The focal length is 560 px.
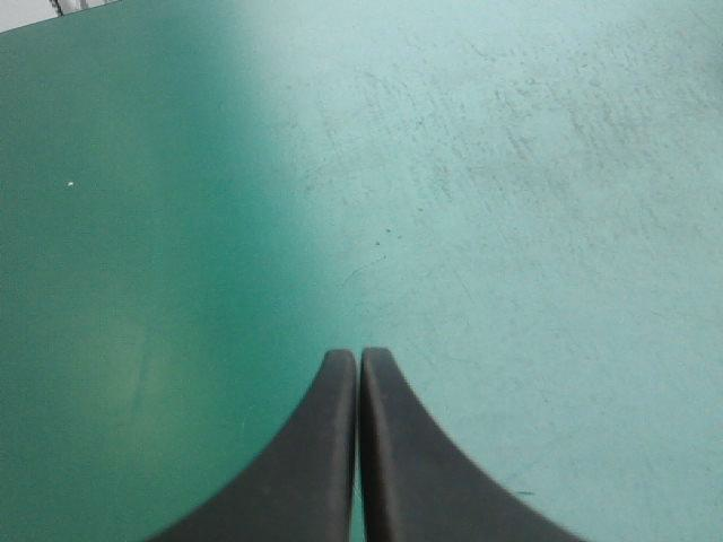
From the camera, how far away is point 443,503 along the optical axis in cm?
6.5

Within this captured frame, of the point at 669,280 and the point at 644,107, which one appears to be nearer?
the point at 669,280

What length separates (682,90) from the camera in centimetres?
43.9

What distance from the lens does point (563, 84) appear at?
0.463 meters

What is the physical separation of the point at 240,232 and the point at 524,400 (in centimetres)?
23.2

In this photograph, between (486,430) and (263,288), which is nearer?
(486,430)

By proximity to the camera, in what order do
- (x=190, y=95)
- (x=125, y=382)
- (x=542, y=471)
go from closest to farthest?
(x=542, y=471)
(x=125, y=382)
(x=190, y=95)

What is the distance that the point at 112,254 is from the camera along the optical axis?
42.8 cm

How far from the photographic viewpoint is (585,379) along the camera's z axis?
31.9 cm

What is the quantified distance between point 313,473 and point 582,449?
0.270 meters

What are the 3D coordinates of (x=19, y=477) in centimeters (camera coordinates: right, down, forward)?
(-20.0, 13.9, 33.5)

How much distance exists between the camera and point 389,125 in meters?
0.465

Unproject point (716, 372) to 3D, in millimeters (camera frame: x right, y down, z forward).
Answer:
(199, 71, 312)

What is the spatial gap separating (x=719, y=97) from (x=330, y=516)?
482mm

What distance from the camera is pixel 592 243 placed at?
371 millimetres

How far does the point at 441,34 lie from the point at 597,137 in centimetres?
18.5

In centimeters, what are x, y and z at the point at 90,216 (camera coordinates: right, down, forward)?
(-21.5, -2.2, 45.5)

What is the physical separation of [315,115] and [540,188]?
0.201 m

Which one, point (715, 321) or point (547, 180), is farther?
point (547, 180)

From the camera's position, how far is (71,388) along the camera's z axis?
0.365 meters

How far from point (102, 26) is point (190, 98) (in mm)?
187

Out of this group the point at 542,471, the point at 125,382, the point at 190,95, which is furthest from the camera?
the point at 190,95

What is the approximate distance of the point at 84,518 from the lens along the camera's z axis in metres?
0.315
